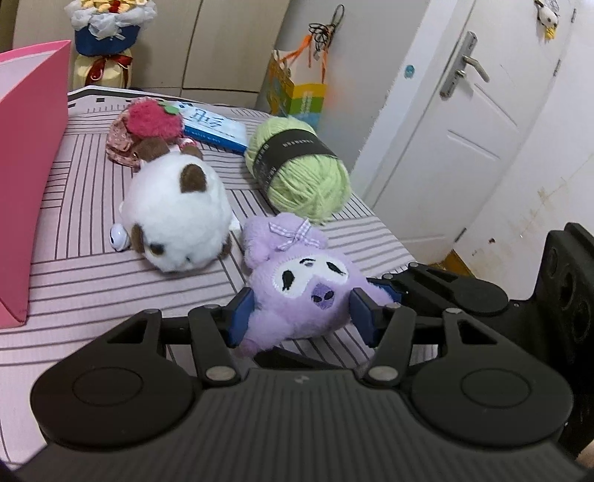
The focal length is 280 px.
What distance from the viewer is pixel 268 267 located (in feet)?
0.521

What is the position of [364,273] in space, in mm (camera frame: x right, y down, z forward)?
(57, 40, 241)

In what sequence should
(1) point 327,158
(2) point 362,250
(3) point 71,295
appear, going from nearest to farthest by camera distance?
(3) point 71,295
(1) point 327,158
(2) point 362,250

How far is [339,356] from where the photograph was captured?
17.0cm

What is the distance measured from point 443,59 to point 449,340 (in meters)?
0.752

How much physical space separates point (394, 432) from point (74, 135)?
1.259 feet

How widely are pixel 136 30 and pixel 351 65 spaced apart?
61.7 cm

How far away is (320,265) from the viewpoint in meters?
0.157

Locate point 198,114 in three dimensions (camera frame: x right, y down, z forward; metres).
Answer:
(-0.132, -0.149, 0.322)

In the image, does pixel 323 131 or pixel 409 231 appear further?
pixel 409 231

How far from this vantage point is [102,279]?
0.147m

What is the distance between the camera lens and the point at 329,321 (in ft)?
0.472

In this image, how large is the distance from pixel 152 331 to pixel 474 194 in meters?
1.348

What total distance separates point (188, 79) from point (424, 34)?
835 millimetres

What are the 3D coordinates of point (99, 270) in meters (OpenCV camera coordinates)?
(-0.136, 0.028, 0.151)

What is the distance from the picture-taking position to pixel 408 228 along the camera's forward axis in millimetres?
1052

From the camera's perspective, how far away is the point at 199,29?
0.763 metres

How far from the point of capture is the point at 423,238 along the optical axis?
1.176 meters

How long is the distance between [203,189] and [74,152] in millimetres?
215

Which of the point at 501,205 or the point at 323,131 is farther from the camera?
the point at 501,205

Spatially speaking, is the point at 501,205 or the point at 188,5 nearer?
the point at 188,5

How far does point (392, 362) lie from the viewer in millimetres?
63

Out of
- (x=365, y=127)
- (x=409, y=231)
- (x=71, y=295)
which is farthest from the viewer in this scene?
(x=409, y=231)
